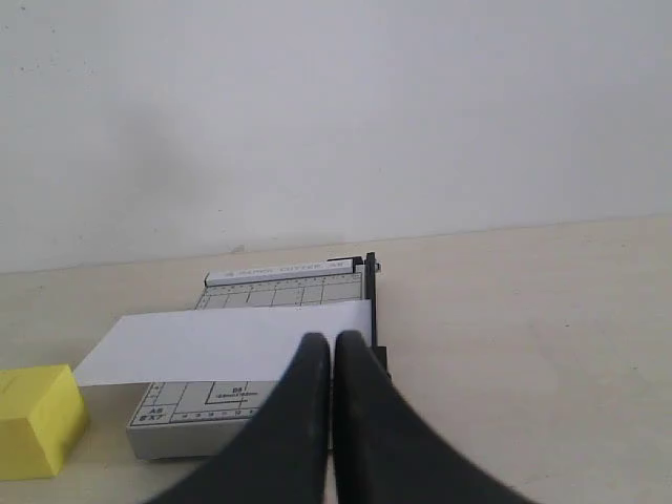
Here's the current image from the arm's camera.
Check whether the yellow cube sits less than 9 in away from the jaw tips.
Answer:
No.
Do you know how far the fingertips are from the paper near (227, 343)? Reply in plain English.
Answer:
The distance from the fingertips to the paper is 14.5 in.
